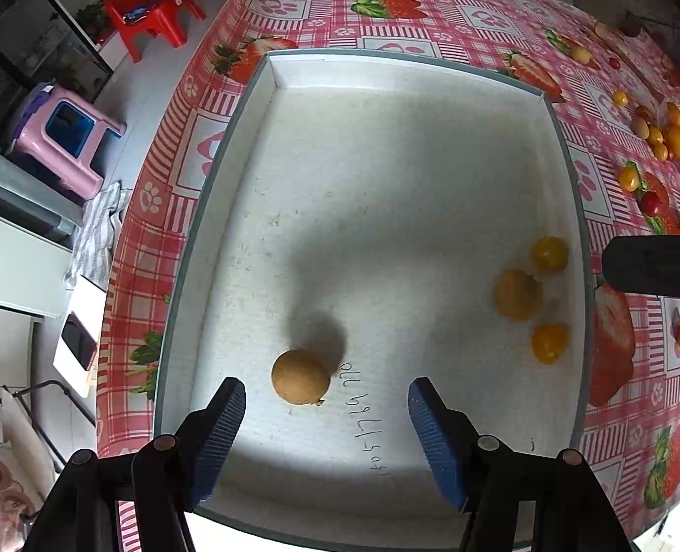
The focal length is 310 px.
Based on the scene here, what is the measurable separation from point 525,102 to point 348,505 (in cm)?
29.3

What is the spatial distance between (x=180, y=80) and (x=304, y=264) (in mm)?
153

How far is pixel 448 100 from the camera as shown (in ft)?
0.639

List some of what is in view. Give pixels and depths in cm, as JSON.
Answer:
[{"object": "brown fruit", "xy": [301, 377], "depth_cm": 12.8}, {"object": "box", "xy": [234, 128], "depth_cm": 16.1}]

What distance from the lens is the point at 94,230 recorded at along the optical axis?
0.851 meters

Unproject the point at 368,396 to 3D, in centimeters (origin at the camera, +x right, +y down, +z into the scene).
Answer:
(1.4, 5.9, 14.3)

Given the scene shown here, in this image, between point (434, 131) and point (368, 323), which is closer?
point (368, 323)

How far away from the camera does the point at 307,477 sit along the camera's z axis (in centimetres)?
13.3

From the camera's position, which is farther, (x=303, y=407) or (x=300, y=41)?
(x=300, y=41)

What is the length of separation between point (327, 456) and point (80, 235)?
125.7 cm

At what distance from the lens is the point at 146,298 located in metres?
0.145

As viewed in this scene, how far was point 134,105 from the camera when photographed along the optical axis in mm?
1041

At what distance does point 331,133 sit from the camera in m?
0.189

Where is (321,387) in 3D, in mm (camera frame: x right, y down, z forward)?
(-8, 50, 130)

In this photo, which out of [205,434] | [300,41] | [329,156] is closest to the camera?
[205,434]

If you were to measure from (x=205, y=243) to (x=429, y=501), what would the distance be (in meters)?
0.186

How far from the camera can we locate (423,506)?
12.5 centimetres

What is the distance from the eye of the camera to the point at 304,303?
158mm
